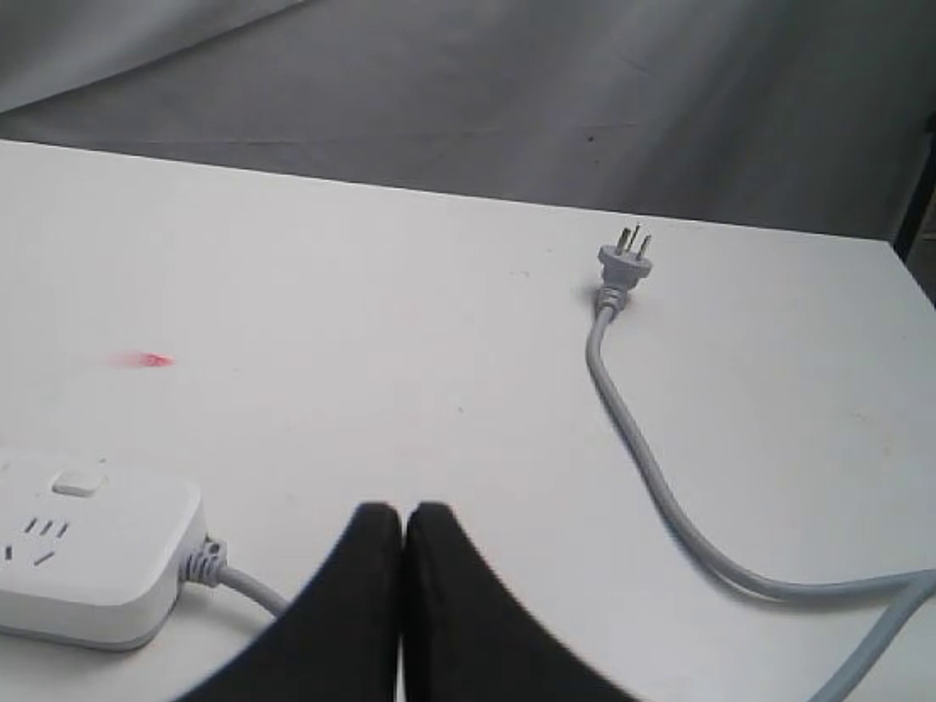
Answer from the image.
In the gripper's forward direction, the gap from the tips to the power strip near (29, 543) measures 161 millimeters.
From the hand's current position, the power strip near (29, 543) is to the left.
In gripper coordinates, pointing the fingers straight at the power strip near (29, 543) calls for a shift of 129 millimeters to the left and 89 millimeters down.
